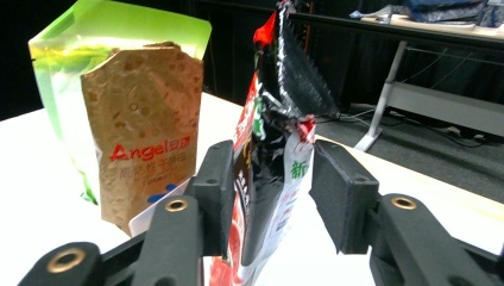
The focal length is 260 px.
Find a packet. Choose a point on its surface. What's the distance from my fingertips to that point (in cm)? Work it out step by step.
Where the fingertips would meet: pixel (271, 158), depth: about 11.2 cm
Packet: pixel (142, 87), depth: about 18.2 cm
Forward = object depth - fingertip depth = 18.2 - 11.2 = 7.0 cm
Right of the fingertips: about -8.6 cm
Down from the fingertips: about -4.5 cm
Distance = sqrt(forward^2 + right^2 + down^2) = sqrt(7.0^2 + (-8.6)^2 + (-4.5)^2) = 12.0 cm
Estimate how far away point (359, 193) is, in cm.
7.2
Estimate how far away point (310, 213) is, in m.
0.29
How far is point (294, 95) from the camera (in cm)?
7.7
